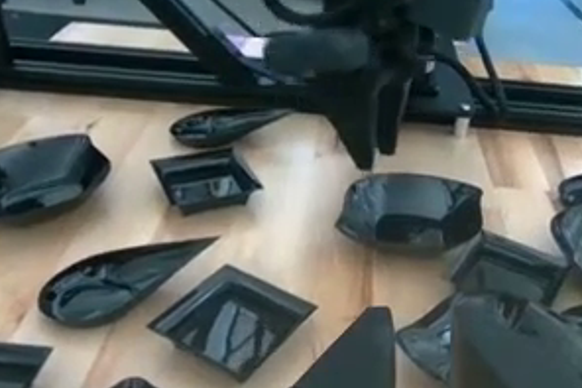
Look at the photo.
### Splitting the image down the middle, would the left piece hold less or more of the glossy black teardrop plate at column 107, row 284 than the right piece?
more

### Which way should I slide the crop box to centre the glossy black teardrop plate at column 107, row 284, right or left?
left

